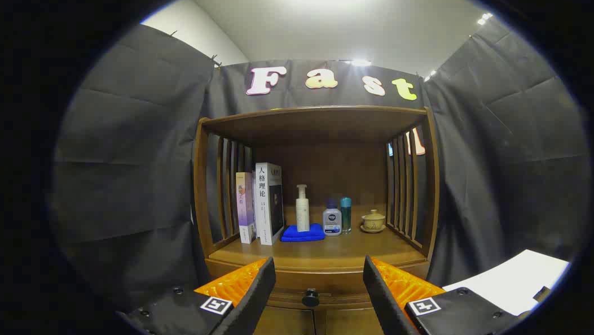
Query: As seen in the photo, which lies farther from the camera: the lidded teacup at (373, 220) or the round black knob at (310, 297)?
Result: lidded teacup
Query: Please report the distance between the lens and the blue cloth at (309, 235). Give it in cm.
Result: 52.3
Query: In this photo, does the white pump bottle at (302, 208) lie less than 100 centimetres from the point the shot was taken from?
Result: yes
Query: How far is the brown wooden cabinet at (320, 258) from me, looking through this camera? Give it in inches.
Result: 15.2
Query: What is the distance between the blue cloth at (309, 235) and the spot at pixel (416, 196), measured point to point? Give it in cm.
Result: 33.8
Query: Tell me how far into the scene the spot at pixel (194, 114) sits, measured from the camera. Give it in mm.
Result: 1050
